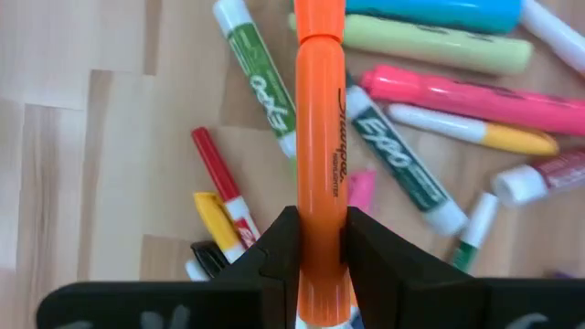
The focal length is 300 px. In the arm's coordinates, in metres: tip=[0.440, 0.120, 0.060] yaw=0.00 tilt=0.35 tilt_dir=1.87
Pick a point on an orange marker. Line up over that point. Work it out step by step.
Orange marker: at (319, 137)
Going straight down, the gripper lands at: (322, 216)
Offset right in the image ≈ -0.001 m
Offset up in the image ≈ 0.028 m
Image right, in the arm's axes = (cos(yaw), sin(yaw)) = (cos(0.00), sin(0.00)) = (1.000, 0.000)
Image up, in the arm's axes = (-sin(yaw), cos(yaw)) = (0.000, 1.000)
Move = offset right * image right + offset up * image up = -0.001 * (1.000, 0.000) + 0.028 * (0.000, 1.000) = (-0.001, 0.028) m
New position = tip + move = (0.440, 0.120) + (-0.001, 0.028) = (0.439, 0.148) m
Distance to move = sqrt((-0.001)^2 + 0.028^2) = 0.028 m
Lined up before moving (within 0.02 m)? 0.028 >= 0.02, so no
